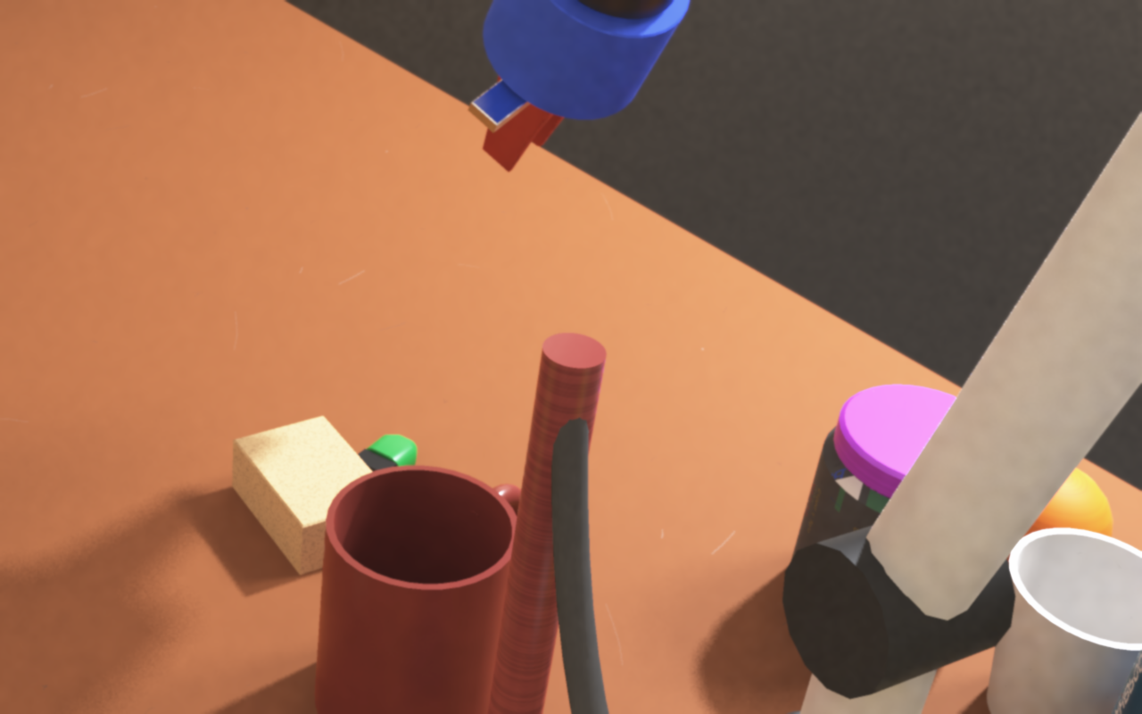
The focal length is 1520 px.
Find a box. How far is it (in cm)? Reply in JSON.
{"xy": [294, 484], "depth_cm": 70.2}
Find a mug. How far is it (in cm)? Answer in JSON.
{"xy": [413, 624], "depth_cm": 56.8}
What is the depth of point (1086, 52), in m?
4.159
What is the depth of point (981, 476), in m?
0.469
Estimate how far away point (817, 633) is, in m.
0.537
